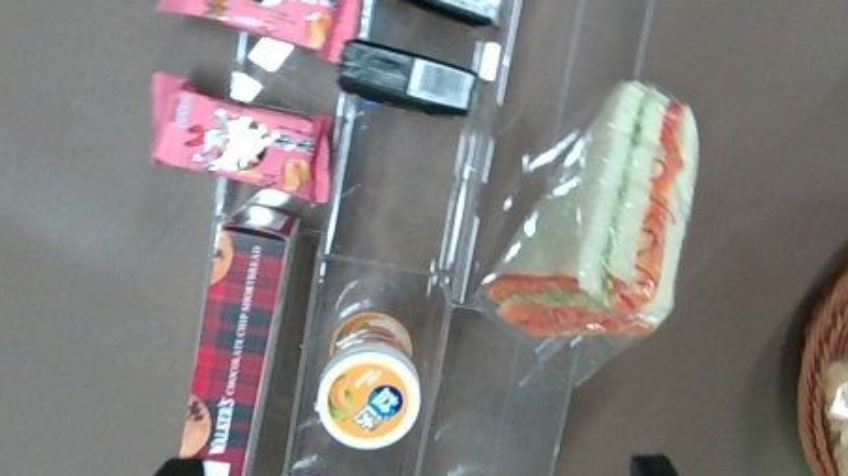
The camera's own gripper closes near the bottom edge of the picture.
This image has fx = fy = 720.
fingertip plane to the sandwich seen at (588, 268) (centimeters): 14.4
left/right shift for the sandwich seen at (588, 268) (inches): 2.3 right
